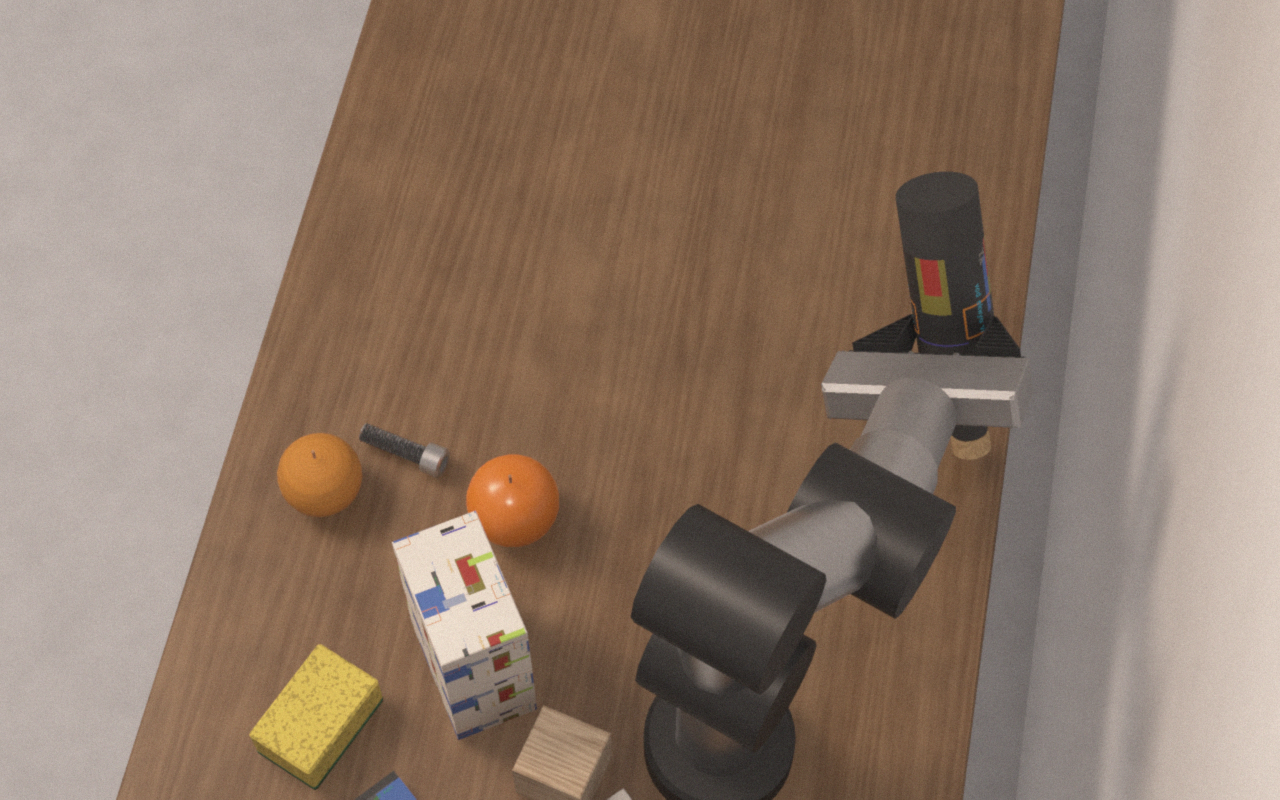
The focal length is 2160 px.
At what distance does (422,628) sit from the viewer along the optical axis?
1.536 metres

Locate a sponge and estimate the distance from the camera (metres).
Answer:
(317, 716), 1.576 metres

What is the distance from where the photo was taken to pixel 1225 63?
5.558ft

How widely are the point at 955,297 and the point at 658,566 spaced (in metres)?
0.391

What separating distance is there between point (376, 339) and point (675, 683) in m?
0.485

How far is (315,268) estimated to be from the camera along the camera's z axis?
1.804 meters

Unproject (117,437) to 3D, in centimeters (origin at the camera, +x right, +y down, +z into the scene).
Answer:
(-60.1, 4.3, 248.7)

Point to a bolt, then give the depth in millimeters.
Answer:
(408, 450), 1703 millimeters

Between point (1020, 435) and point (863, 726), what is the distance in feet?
3.075

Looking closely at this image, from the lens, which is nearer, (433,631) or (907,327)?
(433,631)

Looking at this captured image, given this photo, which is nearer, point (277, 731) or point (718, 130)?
point (277, 731)

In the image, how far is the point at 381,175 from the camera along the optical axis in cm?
184.8

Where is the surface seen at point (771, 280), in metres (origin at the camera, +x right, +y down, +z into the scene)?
(0.109, -0.099, 1.798)

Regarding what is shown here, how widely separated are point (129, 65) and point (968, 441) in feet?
4.817

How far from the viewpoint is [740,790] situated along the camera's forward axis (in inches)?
61.16

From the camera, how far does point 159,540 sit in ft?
7.959

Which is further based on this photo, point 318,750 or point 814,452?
point 814,452

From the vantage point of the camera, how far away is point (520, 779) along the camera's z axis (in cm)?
155.3

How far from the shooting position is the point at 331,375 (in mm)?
1755
